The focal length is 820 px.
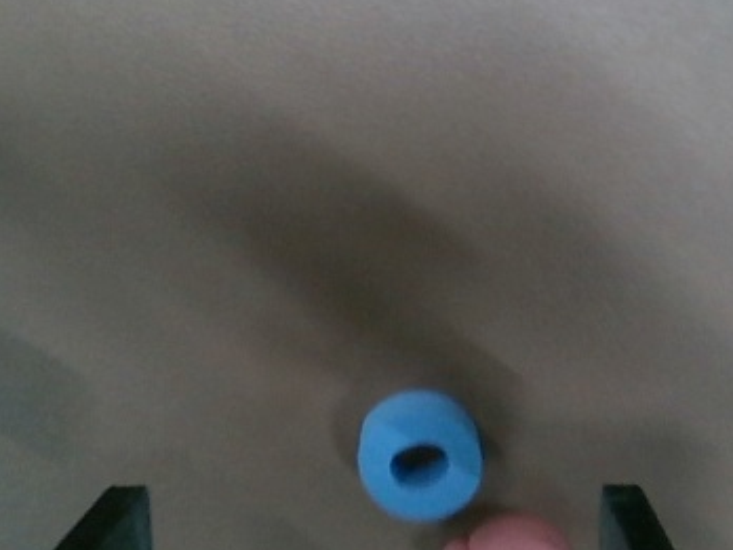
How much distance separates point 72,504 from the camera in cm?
18.1

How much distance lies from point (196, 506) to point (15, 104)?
89 mm

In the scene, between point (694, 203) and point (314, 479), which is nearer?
point (694, 203)

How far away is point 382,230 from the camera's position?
155 millimetres

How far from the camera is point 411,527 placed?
178 millimetres

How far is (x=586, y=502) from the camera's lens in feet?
0.566

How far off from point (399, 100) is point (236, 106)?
29mm

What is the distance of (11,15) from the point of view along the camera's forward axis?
0.476 ft

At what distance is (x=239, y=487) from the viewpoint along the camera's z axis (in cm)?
17.7

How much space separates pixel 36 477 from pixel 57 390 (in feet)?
0.070

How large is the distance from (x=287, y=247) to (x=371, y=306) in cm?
2.0

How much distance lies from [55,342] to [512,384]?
0.299 feet

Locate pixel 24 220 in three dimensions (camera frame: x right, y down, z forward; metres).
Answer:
(-0.065, -0.011, 0.159)

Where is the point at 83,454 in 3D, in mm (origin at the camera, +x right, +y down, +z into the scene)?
(-58, 36, 177)

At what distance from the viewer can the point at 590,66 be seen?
141mm

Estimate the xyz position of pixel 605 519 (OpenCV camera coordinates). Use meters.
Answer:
(0.042, 0.043, 0.145)

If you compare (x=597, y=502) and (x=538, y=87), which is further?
(x=597, y=502)

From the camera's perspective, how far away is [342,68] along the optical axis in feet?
0.473

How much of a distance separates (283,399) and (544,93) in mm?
79

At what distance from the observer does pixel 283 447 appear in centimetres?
17.3

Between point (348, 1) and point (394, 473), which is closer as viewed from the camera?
point (348, 1)
